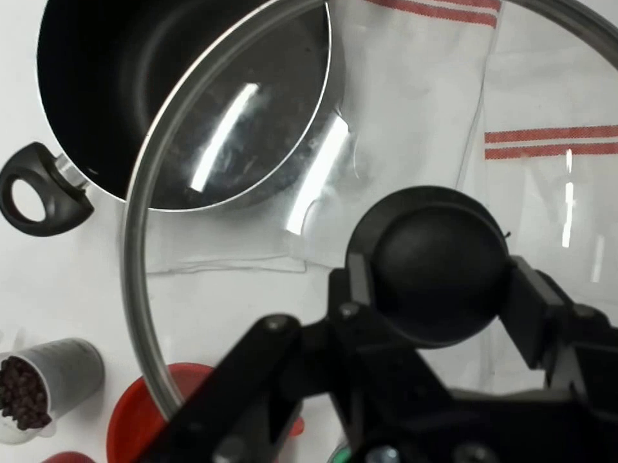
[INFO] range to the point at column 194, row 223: 48.5 centimetres
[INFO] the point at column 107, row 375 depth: 51.8 centimetres
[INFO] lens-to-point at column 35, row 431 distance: 45.8 centimetres
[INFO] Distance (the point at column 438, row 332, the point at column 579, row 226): 31.5 centimetres
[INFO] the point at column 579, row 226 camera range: 39.8 centimetres
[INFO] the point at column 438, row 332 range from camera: 15.4 centimetres
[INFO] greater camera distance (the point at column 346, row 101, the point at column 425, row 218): The point at column 346, row 101
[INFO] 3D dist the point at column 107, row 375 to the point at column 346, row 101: 37.7 centimetres
